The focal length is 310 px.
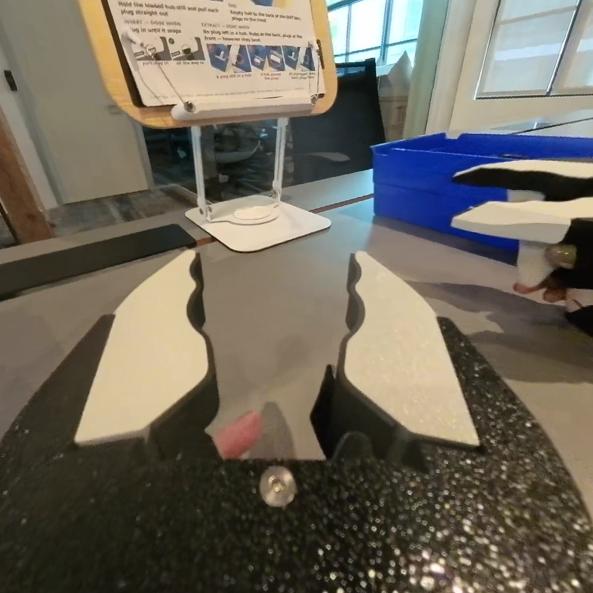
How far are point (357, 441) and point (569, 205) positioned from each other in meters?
0.206

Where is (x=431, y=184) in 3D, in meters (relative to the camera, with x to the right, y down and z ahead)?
(0.173, -0.149, 0.402)

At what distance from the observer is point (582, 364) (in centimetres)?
23.1

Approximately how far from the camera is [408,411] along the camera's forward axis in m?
0.069

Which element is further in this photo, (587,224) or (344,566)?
(587,224)

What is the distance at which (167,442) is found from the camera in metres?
0.067

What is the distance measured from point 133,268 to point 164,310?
1.020 ft

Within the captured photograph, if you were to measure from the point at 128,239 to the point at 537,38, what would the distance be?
14.768ft

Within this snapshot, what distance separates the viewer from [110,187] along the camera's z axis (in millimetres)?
3182

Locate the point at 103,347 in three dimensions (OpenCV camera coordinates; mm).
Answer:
(-50, 13, 77)

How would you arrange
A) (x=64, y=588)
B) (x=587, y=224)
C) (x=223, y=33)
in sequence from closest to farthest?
(x=64, y=588), (x=587, y=224), (x=223, y=33)

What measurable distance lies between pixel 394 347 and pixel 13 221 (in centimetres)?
257.8

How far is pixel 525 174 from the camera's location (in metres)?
0.235

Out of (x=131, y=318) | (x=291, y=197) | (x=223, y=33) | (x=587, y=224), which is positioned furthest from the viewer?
(x=291, y=197)

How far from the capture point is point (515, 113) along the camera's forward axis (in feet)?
11.007

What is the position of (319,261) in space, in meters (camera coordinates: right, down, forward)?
(0.024, -0.044, 0.363)

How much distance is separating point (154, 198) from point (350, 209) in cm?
318.7

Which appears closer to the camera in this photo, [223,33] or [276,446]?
[276,446]

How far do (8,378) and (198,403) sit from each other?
24.2 cm

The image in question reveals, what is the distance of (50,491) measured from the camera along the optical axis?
52 millimetres

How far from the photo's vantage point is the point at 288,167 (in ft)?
11.397

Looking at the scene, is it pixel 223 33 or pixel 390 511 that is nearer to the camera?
pixel 390 511

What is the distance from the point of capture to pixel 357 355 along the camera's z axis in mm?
81
